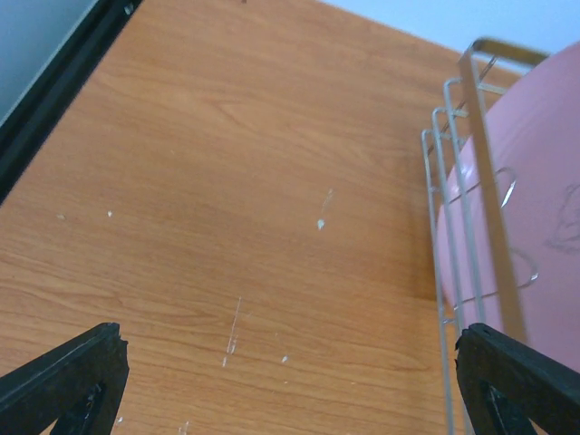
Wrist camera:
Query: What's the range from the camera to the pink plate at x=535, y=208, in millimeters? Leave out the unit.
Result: 229
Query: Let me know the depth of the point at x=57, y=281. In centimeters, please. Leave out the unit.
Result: 23.0
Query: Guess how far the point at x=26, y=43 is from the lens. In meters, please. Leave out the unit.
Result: 0.323
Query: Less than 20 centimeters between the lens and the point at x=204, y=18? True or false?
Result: False.
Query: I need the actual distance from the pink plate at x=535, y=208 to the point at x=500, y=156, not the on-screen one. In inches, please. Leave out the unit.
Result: 1.8
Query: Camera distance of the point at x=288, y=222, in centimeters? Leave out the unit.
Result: 28.4
